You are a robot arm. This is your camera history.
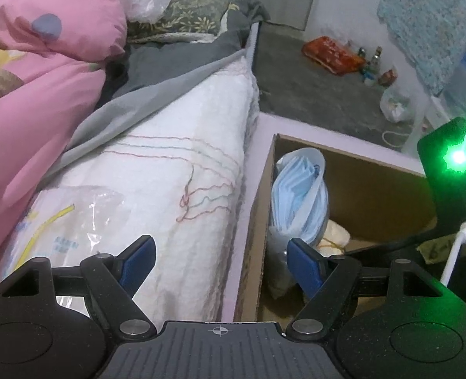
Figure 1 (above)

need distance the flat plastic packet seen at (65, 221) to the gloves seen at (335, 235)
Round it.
24 cm

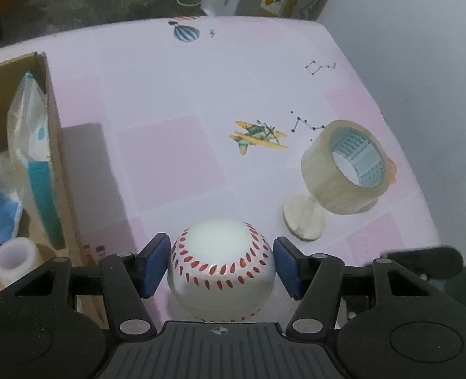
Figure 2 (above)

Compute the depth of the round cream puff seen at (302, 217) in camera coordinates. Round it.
31 cm

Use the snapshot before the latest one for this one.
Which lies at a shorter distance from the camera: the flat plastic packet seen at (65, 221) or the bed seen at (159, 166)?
the flat plastic packet

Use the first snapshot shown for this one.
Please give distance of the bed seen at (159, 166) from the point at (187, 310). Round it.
14 cm

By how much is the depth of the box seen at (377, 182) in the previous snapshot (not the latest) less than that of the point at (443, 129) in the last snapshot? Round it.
42 cm

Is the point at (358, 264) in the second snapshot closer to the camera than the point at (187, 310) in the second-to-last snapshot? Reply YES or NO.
NO

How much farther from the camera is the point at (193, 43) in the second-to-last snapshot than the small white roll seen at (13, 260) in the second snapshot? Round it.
31 cm

